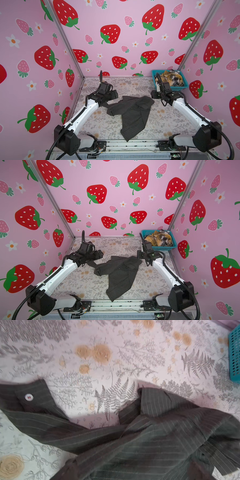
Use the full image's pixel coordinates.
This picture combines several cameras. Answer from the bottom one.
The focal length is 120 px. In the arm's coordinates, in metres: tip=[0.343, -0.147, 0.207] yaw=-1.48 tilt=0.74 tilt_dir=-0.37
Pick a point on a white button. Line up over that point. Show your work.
White button: pixel (29, 397)
Spot straight below the gripper: (100, 438)
Error right in the picture ≈ -0.128 m
Error up in the picture ≈ 0.072 m
Picture right, in the arm's axes = (cos(yaw), sin(yaw)) = (cos(-1.48), sin(-1.48)) = (0.091, -0.996)
Picture up, in the arm's axes = (-sin(yaw), cos(yaw)) = (0.996, 0.091)
Move = error right · picture right + error up · picture up = -0.128 · (0.091, -0.996) + 0.072 · (0.996, 0.091) = (0.060, 0.134) m
New position = tip + move = (0.343, -0.147) + (0.060, 0.134) = (0.403, -0.013) m
Length of the move = √(0.060² + 0.134²) = 0.147 m
Lined up to begin with (within 0.02 m)? 0.147 ≥ 0.02, so no
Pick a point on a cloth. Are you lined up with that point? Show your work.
Cloth: pixel (143, 451)
Spot straight below the gripper: (100, 438)
Error right in the picture ≈ 0.085 m
Error up in the picture ≈ -0.028 m
Picture right, in the arm's axes = (cos(yaw), sin(yaw)) = (cos(-1.48), sin(-1.48)) = (0.091, -0.996)
Picture up, in the arm's axes = (-sin(yaw), cos(yaw)) = (0.996, 0.091)
Move = error right · picture right + error up · picture up = 0.085 · (0.091, -0.996) + (-0.028) · (0.996, 0.091) = (-0.020, -0.087) m
New position = tip + move = (0.343, -0.147) + (-0.020, -0.087) = (0.323, -0.234) m
Length of the move = √((-0.020)² + (-0.087)²) = 0.089 m
Lined up (within 0.02 m)? 0.089 ≥ 0.02, so no
